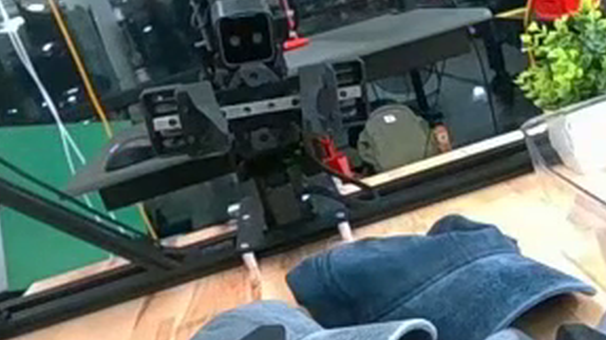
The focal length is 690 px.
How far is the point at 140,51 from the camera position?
371.9cm

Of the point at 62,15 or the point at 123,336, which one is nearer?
the point at 123,336

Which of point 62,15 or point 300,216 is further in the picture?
point 62,15

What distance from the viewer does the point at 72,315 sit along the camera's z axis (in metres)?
0.756

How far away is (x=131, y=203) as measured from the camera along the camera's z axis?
1.180 m

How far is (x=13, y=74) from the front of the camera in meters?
3.709

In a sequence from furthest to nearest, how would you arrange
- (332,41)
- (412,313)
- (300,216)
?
(332,41) → (300,216) → (412,313)

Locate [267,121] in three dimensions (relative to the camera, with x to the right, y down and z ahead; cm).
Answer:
(-2.9, -4.0, 60.0)

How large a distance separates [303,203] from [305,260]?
0.785ft

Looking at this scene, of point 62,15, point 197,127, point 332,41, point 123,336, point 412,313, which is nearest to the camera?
point 412,313

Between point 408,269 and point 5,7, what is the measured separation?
11.910 ft

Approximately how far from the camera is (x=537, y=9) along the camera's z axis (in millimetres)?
2434

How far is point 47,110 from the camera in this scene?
3777mm

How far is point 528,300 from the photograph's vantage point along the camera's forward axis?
396 mm

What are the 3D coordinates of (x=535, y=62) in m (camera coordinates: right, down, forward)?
(0.237, -0.109, 0.690)

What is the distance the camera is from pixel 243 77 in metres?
0.589

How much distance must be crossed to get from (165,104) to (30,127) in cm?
315.4

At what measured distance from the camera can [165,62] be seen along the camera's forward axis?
374.1 cm

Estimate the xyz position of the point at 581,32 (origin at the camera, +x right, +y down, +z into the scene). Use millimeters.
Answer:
(275, -135, 666)

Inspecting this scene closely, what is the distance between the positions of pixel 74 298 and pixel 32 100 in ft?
10.584

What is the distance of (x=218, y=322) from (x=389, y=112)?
3244 mm

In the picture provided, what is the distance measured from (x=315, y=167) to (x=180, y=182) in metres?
0.442

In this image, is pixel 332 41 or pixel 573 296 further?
pixel 332 41
